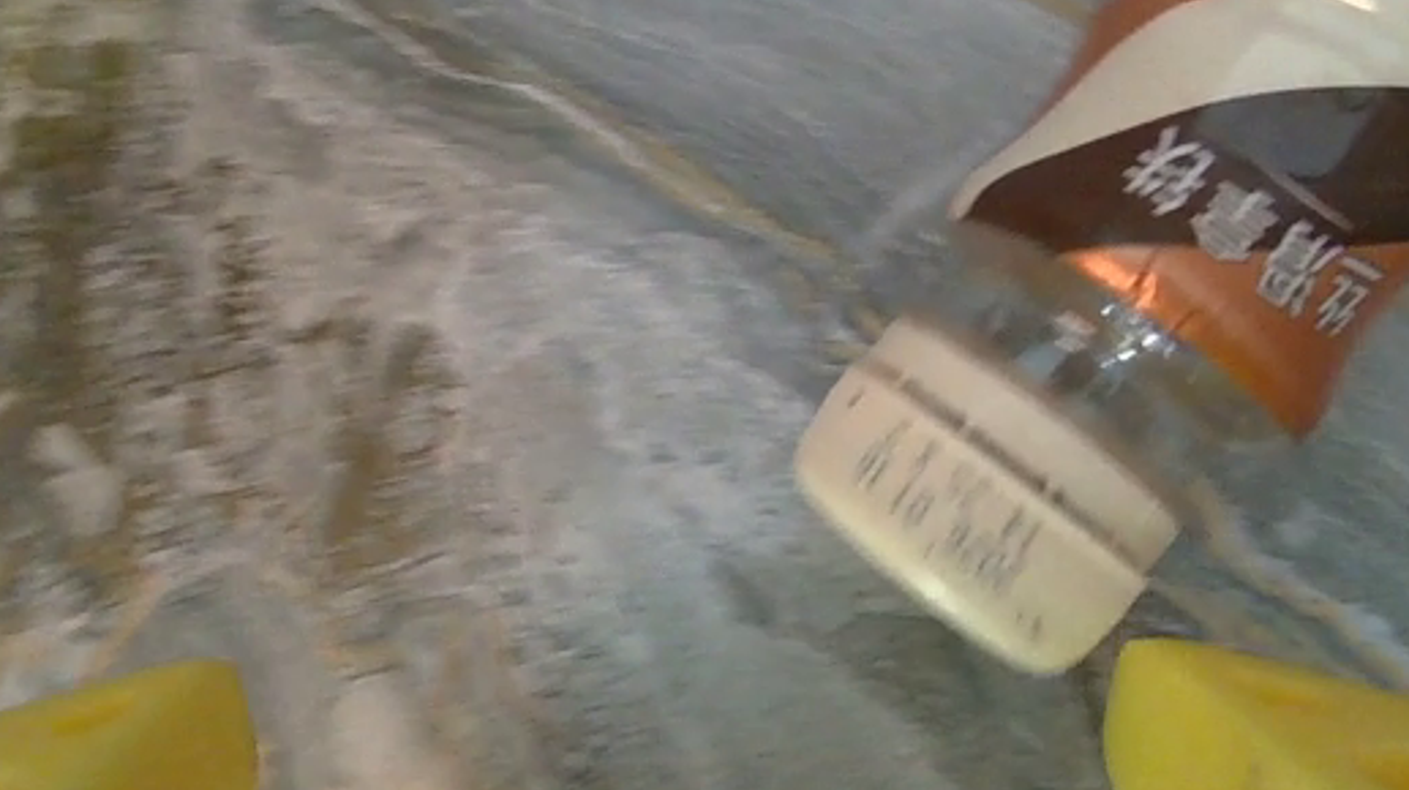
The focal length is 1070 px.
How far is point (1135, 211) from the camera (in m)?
0.092
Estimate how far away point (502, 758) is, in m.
0.117
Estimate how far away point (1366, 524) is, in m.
0.109
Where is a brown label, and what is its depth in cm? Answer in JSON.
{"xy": [1320, 118], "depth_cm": 8.5}
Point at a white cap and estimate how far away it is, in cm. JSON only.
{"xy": [955, 475], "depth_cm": 9.2}
